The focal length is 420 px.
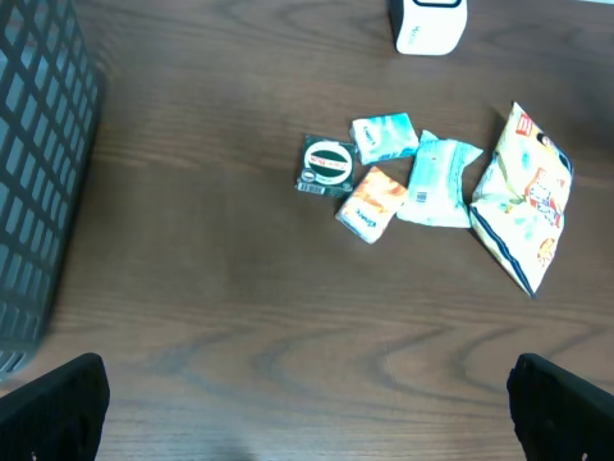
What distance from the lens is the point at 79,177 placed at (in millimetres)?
422

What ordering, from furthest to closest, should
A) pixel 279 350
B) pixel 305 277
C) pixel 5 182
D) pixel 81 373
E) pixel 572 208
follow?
1. pixel 572 208
2. pixel 305 277
3. pixel 279 350
4. pixel 5 182
5. pixel 81 373

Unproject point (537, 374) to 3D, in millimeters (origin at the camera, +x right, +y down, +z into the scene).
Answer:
(47, 29, 84)

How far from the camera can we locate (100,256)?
43.1 centimetres

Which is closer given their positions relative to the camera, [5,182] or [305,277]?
[5,182]

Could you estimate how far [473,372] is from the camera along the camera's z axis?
1.461 ft

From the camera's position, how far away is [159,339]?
412 millimetres

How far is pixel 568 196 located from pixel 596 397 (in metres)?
0.560

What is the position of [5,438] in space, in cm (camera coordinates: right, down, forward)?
(-4.7, 3.3, 6.4)

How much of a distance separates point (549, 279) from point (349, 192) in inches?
10.33

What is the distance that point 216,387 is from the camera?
1.329 ft

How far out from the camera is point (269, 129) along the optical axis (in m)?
0.511

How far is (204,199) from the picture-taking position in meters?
0.469

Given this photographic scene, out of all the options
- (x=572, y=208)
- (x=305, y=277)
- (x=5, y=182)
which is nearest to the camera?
(x=5, y=182)

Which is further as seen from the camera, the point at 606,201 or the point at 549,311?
the point at 606,201

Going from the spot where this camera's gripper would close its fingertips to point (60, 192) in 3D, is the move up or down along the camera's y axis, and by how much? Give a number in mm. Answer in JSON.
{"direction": "up", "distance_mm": 68}

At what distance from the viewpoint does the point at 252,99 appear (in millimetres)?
523

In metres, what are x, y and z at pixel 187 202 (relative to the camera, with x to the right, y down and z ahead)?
(-0.134, -0.031, 0.465)

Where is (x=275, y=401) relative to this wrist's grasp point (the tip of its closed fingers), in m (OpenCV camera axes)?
(-0.030, 0.135, 0.313)

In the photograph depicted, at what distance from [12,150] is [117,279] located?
0.588 feet

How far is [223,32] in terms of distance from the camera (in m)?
0.552

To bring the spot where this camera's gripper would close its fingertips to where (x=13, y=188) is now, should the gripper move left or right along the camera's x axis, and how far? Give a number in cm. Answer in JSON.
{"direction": "left", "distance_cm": 20.6}

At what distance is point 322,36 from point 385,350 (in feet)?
1.383

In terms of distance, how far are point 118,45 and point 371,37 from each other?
1.111ft

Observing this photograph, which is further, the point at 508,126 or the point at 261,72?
the point at 261,72

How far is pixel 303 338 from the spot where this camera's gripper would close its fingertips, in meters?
0.346

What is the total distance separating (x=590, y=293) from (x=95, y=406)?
563mm
